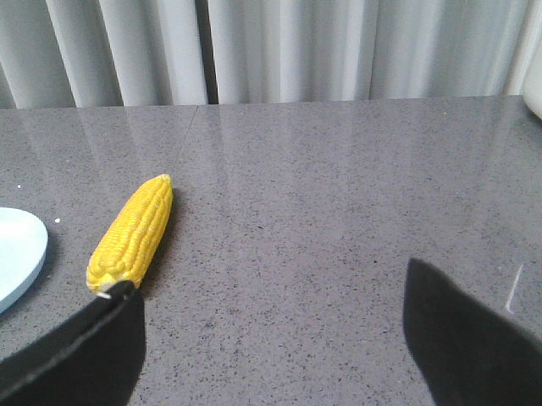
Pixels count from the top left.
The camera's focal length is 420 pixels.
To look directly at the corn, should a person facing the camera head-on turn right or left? right
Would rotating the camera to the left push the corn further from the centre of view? no
